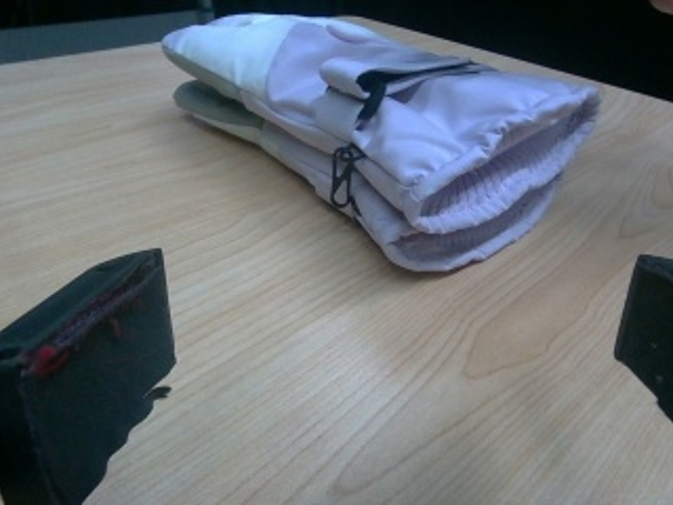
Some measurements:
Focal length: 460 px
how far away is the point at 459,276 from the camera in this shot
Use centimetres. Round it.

20cm

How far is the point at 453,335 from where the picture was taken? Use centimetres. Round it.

17cm

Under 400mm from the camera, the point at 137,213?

Yes

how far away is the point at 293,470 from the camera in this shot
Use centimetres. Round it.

13cm

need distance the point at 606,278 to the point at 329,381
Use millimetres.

133mm

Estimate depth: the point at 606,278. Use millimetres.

196mm

